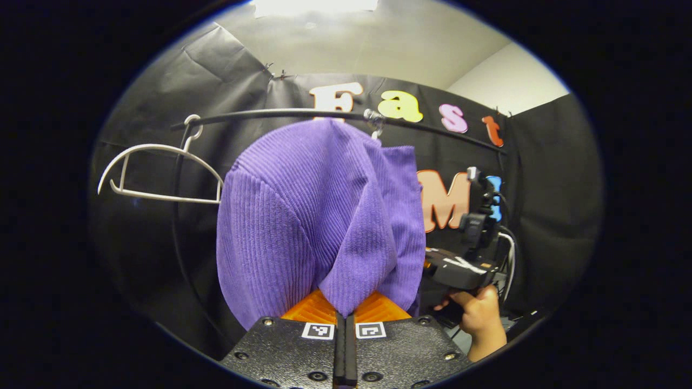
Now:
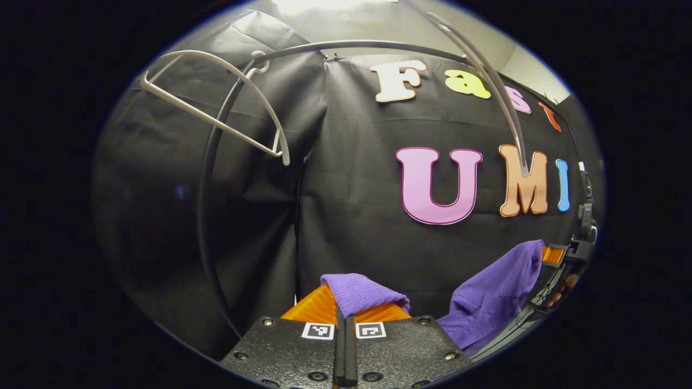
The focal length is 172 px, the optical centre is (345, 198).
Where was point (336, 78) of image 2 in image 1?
[277, 100]
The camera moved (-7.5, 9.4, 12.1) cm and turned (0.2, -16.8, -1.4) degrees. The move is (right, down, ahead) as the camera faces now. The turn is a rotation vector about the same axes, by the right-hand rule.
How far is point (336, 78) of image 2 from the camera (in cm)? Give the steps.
Match in image 1: (277, 100)
Lens distortion: too large to triangulate
Depth by eye ≈ 65.3 cm
